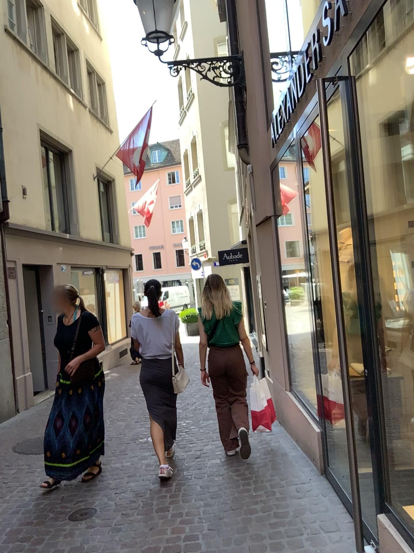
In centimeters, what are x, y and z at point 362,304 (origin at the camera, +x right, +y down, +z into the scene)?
(77, 15, 231)

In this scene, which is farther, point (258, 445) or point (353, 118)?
point (258, 445)

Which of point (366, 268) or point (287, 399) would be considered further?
point (287, 399)

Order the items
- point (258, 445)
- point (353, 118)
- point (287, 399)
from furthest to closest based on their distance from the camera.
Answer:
1. point (287, 399)
2. point (258, 445)
3. point (353, 118)

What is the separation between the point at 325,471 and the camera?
3.28m

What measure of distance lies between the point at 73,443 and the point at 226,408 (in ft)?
4.42

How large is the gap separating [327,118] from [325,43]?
0.41 metres

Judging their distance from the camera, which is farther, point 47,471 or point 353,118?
point 47,471

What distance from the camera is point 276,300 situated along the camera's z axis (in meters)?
4.59

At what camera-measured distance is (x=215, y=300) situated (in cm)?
406

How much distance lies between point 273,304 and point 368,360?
2277 millimetres

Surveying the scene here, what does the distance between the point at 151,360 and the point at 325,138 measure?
2.41m

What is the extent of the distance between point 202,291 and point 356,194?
2.17m

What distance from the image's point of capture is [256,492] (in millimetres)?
3203

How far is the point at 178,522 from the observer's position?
2938mm

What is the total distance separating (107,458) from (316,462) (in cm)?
206

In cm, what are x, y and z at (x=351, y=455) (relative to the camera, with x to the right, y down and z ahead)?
(72, 90, 231)

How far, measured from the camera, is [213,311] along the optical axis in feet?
13.3

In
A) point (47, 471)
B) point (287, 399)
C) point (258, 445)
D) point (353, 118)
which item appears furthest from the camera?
point (287, 399)

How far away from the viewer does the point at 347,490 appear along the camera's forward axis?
3.08 m

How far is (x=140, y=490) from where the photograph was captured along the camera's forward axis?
3.56 m

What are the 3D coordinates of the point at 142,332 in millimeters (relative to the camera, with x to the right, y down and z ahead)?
(-565, 497, 3982)

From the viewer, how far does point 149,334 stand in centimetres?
396
